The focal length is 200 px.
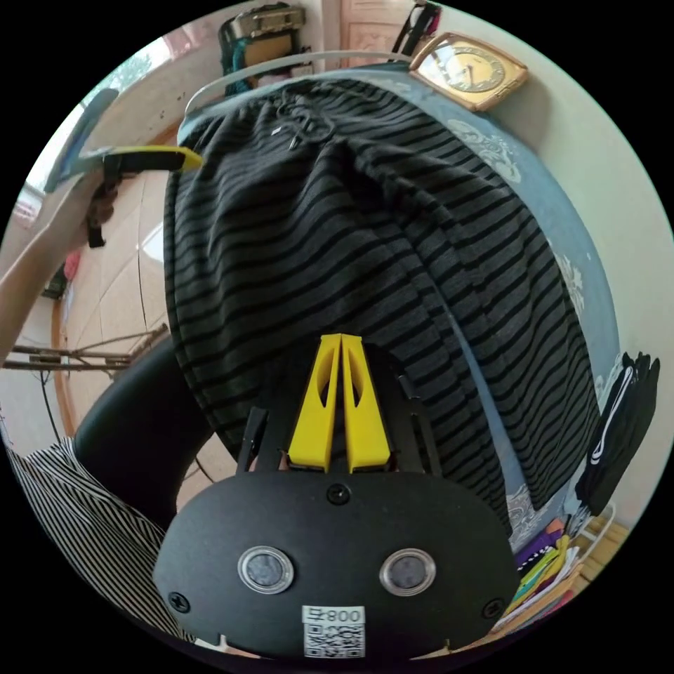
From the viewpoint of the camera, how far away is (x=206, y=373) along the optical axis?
6.33 inches

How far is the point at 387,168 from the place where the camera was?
144 mm

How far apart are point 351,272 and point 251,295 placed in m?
0.089

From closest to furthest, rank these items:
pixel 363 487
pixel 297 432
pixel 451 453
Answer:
pixel 363 487 < pixel 297 432 < pixel 451 453

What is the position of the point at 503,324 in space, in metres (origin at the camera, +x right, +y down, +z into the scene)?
(0.159, -0.018, 0.153)

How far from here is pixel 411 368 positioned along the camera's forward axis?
15.8 centimetres

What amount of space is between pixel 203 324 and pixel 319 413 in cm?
16.3

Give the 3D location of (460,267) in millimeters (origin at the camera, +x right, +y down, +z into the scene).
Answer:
(112, -69, 155)

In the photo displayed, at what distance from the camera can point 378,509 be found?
0.040 m

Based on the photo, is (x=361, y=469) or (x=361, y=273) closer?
(x=361, y=469)

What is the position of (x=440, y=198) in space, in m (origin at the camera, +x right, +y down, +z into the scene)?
(0.113, -0.163, 0.170)

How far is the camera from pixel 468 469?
154mm

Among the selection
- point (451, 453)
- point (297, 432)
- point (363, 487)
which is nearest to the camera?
point (363, 487)

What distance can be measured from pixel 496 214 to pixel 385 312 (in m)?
0.201

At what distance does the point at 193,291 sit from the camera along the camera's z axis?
171mm

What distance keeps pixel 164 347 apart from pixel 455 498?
0.889ft

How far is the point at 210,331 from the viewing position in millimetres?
164

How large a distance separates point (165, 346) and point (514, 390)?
38.4cm

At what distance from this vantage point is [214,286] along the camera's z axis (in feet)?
0.562

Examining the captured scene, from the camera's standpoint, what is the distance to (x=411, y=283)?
16.3cm

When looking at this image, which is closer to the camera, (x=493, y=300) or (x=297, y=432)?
(x=297, y=432)

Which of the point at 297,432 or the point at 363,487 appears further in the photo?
the point at 297,432

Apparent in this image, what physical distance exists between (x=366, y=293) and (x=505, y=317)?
142mm
